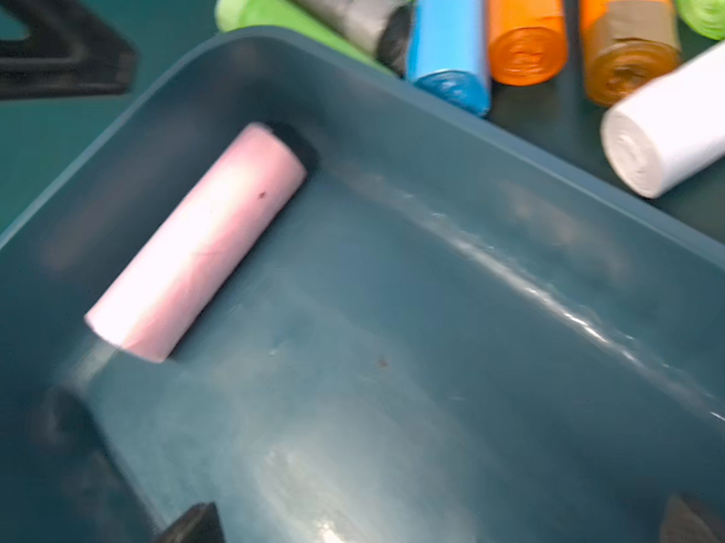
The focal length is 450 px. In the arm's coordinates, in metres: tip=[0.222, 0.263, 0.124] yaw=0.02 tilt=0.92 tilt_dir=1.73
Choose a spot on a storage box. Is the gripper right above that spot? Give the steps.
Storage box: pixel (475, 130)
Spot straight below the gripper: (480, 525)
Gap right in the image ≈ 0.010 m
Gap up in the image ≈ 0.137 m
Image right, in the arm's axes = (cos(yaw), sin(yaw)) = (cos(0.02), sin(0.02)) = (1.000, 0.020)
Image up, in the arm's axes = (-sin(yaw), cos(yaw)) = (-0.020, 1.000)
Move = gap right × image right + gap up × image up = 0.010 × (1.000, 0.020) + 0.137 × (-0.020, 1.000) = (0.007, 0.137) m
New position = tip + move = (0.222, 0.263) + (0.007, 0.137) = (0.229, 0.400) m
Length of the move = √(0.007² + 0.137²) = 0.137 m
Lined up (within 0.02 m)? 0.137 ≥ 0.02, so no
